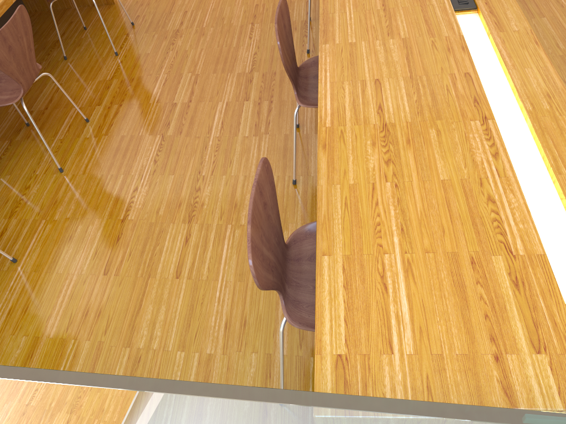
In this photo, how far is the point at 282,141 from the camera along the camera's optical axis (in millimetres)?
2434

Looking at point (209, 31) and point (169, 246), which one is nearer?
point (169, 246)

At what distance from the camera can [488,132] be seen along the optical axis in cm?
140

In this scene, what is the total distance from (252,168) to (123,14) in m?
2.10

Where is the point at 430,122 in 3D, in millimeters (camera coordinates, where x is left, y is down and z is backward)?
(-442, -268, -1464)

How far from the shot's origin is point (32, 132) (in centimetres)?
275

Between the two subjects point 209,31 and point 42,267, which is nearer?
point 42,267

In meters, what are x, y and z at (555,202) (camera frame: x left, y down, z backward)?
(-0.68, -0.02, -1.23)

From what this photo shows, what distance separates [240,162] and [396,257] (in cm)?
135

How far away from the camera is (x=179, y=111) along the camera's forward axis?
2716 mm

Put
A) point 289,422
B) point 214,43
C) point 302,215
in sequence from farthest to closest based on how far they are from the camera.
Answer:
1. point 214,43
2. point 302,215
3. point 289,422

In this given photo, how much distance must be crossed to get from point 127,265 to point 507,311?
1487 millimetres

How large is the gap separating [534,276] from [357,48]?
3.51 feet

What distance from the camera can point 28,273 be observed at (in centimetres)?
206

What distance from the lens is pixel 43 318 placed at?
189 cm

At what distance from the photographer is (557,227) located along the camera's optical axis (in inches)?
46.5

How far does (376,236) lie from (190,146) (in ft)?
5.00

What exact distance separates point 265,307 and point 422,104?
89 cm

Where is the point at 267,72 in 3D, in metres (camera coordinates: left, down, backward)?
(0.09, -0.82, -2.87)

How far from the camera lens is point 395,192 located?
1.29m

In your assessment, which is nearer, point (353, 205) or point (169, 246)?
point (353, 205)

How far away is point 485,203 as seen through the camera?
123cm

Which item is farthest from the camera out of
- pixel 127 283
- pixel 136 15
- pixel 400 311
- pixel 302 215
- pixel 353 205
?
pixel 136 15
